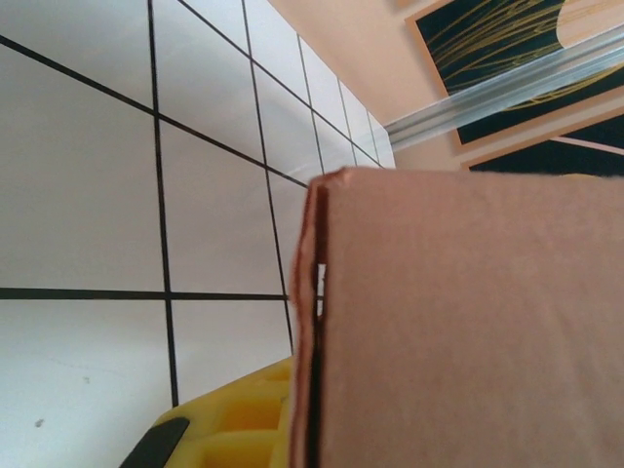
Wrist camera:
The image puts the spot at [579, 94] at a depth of 0.60 m.
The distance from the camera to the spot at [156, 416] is 0.16 m.
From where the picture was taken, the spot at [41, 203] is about 0.15 m away.
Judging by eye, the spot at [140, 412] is 0.16 m from the camera.
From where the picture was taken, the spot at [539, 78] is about 0.62 m away.
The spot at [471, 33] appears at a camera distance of 0.53 m.
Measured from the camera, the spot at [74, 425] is 0.14 m away.
